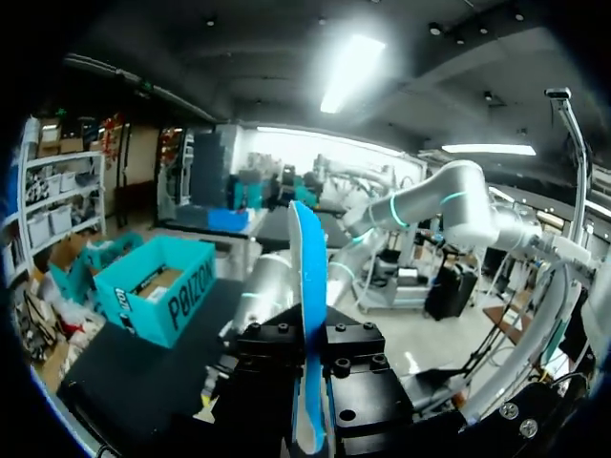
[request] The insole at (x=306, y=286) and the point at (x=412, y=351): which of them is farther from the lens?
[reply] The farther one is the point at (x=412, y=351).
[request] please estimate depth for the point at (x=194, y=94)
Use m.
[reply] That's 3.008 m.
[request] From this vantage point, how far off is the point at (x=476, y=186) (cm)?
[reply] Maybe 31.8 cm.
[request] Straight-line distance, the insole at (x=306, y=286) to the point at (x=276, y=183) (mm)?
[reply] Looks like 6019 mm.
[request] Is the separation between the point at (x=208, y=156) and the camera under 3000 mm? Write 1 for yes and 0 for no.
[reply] 1
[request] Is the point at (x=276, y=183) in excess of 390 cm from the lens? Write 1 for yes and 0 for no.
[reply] 1
